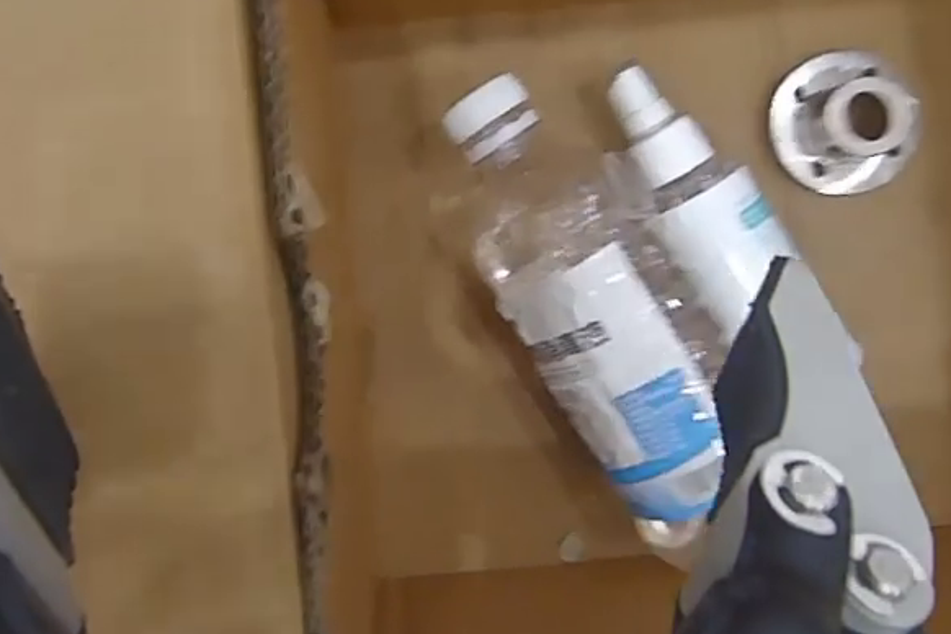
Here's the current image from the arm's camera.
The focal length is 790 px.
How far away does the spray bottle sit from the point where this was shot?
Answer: 0.28 m
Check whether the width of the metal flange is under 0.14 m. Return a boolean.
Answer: True
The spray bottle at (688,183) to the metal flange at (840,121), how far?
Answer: 0.07 m
